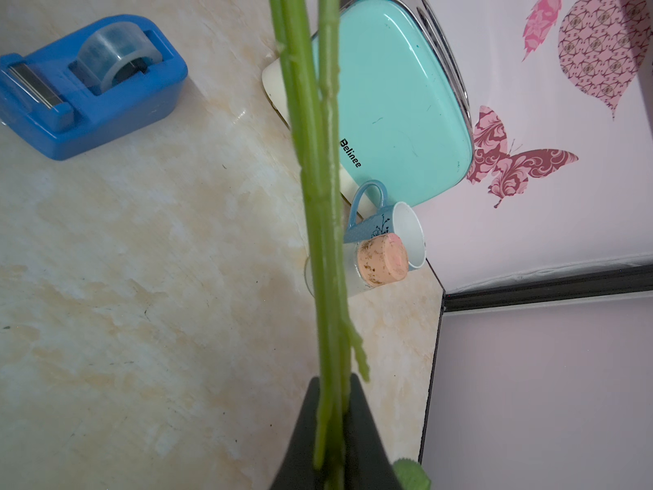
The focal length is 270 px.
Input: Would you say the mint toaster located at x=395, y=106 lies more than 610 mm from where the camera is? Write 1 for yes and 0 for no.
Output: 0
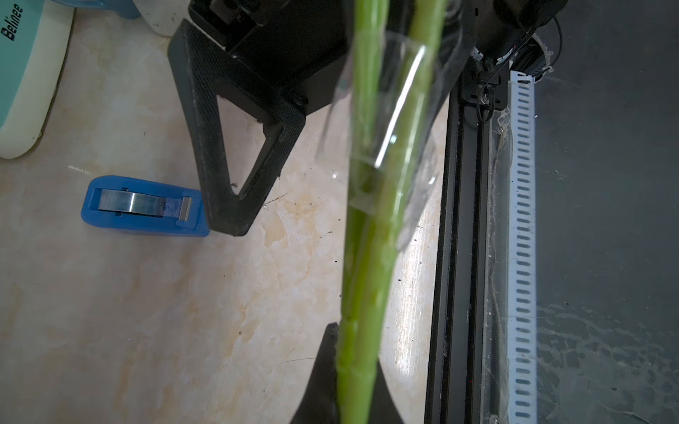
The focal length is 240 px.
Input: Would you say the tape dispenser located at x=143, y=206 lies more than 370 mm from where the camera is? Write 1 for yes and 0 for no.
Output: 0
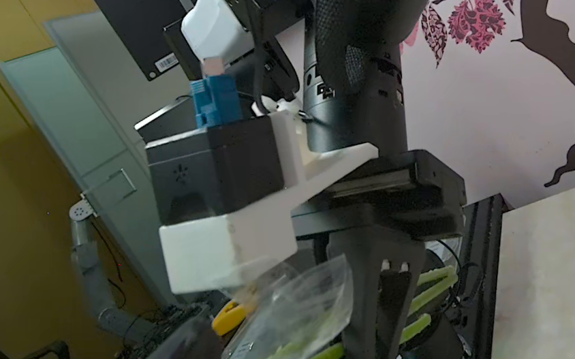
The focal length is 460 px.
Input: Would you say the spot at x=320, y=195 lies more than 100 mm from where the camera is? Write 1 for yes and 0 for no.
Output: 1
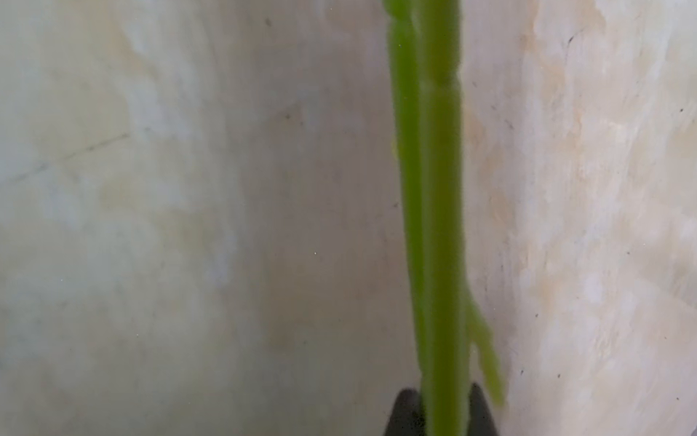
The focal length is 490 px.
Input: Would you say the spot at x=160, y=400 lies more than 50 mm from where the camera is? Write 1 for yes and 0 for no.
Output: 1
